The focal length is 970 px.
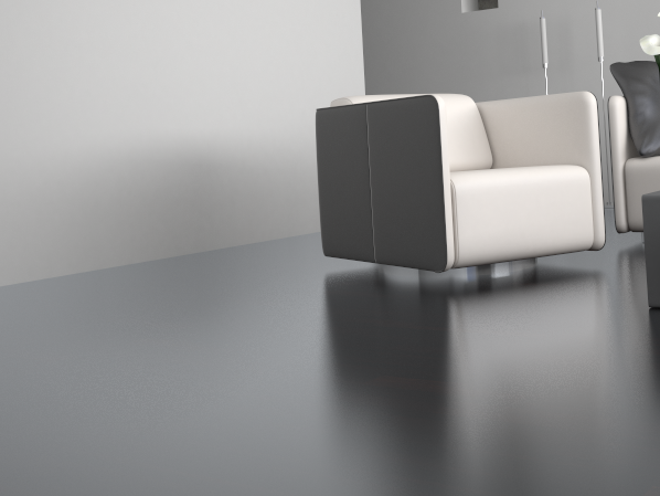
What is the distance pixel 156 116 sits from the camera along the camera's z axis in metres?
4.75

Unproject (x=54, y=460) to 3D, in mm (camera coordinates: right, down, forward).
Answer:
(-455, 345, 1691)

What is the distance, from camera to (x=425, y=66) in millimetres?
7533

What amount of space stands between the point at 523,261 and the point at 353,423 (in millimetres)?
2021

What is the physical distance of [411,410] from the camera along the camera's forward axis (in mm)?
1851

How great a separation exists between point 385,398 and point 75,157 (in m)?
2.81

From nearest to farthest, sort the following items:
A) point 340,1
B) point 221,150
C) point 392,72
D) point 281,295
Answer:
point 281,295 → point 221,150 → point 340,1 → point 392,72

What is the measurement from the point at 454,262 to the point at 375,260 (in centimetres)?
43

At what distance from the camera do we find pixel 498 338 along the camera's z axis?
2445 millimetres

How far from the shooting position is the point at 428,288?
131 inches

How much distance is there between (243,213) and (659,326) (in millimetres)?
3132

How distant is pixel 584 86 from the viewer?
22.3ft

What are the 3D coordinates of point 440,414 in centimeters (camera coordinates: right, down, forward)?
(20, 30, 181)

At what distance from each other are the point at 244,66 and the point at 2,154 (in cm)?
161

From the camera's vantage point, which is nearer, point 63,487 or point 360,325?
point 63,487

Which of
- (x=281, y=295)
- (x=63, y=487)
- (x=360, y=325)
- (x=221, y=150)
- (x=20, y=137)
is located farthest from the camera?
(x=221, y=150)

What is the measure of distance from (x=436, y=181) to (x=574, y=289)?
1.91ft

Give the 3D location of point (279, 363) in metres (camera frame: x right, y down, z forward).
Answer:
(-0.11, 0.26, 2.31)

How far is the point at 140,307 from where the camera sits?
3.30 metres

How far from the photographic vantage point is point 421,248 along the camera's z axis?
11.3 feet

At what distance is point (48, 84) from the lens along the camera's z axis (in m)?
4.23

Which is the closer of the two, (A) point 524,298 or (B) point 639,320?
(B) point 639,320
